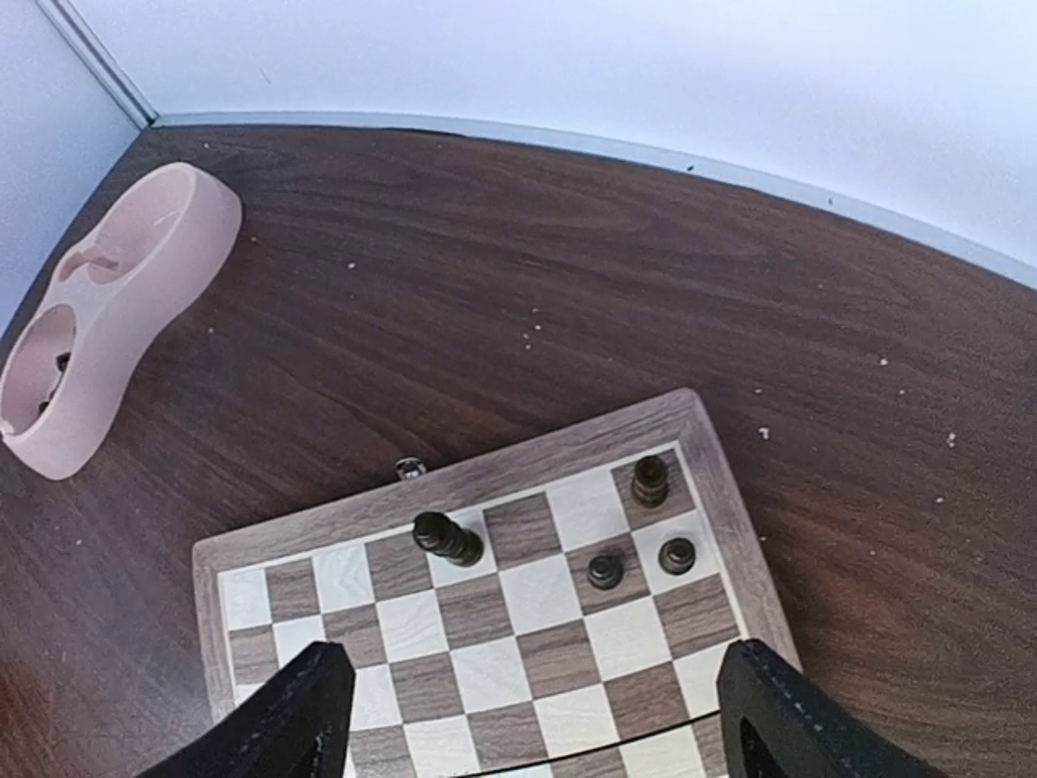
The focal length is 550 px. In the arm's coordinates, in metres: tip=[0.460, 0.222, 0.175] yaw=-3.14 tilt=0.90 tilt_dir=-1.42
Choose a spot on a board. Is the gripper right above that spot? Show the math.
Board: at (498, 665)
Spot straight below the gripper: (597, 659)
Gap right in the image ≈ -0.042 m
Gap up in the image ≈ -0.002 m
Image right, in the arm's axes = (cos(yaw), sin(yaw)) = (cos(-3.14), sin(-3.14)) = (-1.000, -0.002)
Image up, in the arm's axes = (-sin(yaw), cos(yaw)) = (0.002, -1.000)
Move = gap right * image right + gap up * image up = -0.042 * (-1.000, -0.002) + (-0.002) * (0.002, -1.000) = (0.042, 0.002) m
Goal = tip + move = (0.460, 0.222) + (0.042, 0.002) = (0.502, 0.224) m
Distance to move = sqrt(0.042^2 + 0.002^2) = 0.042 m
Lined up (within 0.02 m)? 0.042 >= 0.02, so no
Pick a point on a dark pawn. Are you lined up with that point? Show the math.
Dark pawn: at (650, 487)
Spot straight below the gripper: (597, 659)
Gap right in the image ≈ 0.027 m
Gap up in the image ≈ 0.066 m
Image right, in the arm's axes = (cos(yaw), sin(yaw)) = (cos(-3.14), sin(-3.14)) = (-1.000, -0.002)
Image up, in the arm's axes = (-sin(yaw), cos(yaw)) = (0.002, -1.000)
Move = gap right * image right + gap up * image up = 0.027 * (-1.000, -0.002) + 0.066 * (0.002, -1.000) = (-0.027, -0.066) m
Goal = tip + move = (0.460, 0.222) + (-0.027, -0.066) = (0.433, 0.156) m
Distance to move = sqrt((-0.027)^2 + (-0.066)^2) = 0.071 m
Lined up (within 0.02 m)? 0.071 >= 0.02, so no
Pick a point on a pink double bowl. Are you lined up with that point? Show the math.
Pink double bowl: at (156, 250)
Spot straight below the gripper: (597, 659)
Gap right in the image ≈ -0.307 m
Gap up in the image ≈ 0.258 m
Image right, in the arm's axes = (cos(yaw), sin(yaw)) = (cos(-3.14), sin(-3.14)) = (-1.000, -0.002)
Image up, in the arm's axes = (-sin(yaw), cos(yaw)) = (0.002, -1.000)
Move = gap right * image right + gap up * image up = -0.307 * (-1.000, -0.002) + 0.258 * (0.002, -1.000) = (0.308, -0.257) m
Goal = tip + move = (0.460, 0.222) + (0.308, -0.257) = (0.768, -0.035) m
Distance to move = sqrt(0.308^2 + (-0.257)^2) = 0.401 m
Lined up (within 0.02 m)? 0.401 >= 0.02, so no
